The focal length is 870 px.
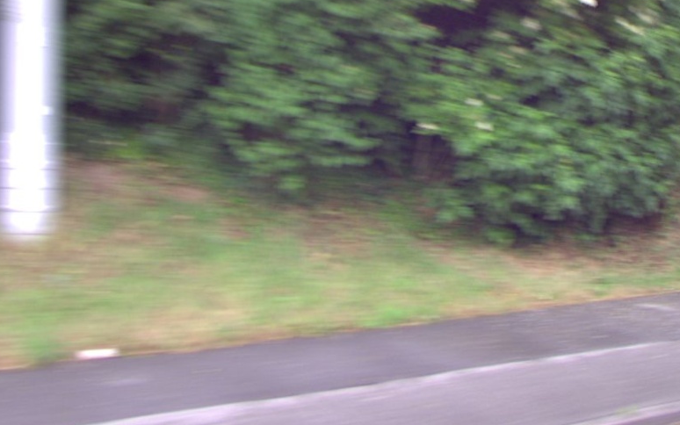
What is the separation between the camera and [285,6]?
777 cm

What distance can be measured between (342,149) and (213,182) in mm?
1326

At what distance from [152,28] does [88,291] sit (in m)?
2.92

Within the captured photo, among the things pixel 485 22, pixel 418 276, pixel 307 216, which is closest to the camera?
pixel 418 276

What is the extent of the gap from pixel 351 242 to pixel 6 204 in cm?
311

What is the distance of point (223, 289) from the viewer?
6.89m

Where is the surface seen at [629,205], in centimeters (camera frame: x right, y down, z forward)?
(334, -7, 996)

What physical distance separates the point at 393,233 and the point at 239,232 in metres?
1.60

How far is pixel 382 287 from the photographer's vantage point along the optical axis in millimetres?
7312

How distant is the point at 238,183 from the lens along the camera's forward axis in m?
8.47

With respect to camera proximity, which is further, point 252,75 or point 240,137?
point 240,137

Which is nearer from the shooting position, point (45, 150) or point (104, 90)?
point (45, 150)

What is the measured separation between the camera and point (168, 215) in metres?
7.79

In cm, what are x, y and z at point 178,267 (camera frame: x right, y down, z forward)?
(-131, 42, 723)

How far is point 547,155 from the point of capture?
8.12 m

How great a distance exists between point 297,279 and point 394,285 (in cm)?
83

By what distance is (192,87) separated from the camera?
917 cm

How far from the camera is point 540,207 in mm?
8807

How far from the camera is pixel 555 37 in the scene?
8414 mm

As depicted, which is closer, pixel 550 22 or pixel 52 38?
pixel 52 38

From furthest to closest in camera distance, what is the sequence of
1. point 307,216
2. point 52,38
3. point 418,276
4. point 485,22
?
point 485,22 > point 307,216 > point 418,276 > point 52,38

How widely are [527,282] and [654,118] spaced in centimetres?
224

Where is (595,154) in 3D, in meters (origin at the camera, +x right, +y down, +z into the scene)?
(2.49, -0.54, 8.41)
